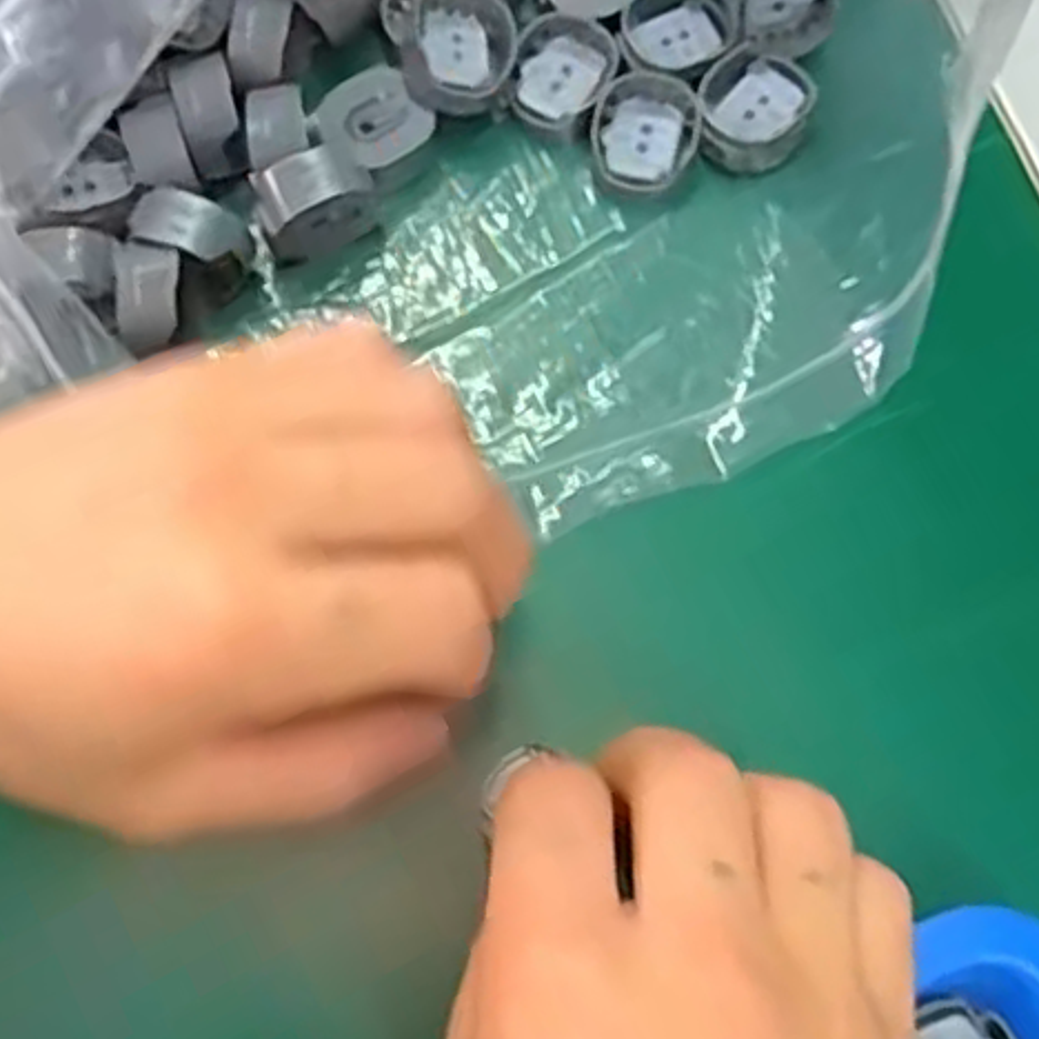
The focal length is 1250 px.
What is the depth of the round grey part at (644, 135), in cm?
30.4
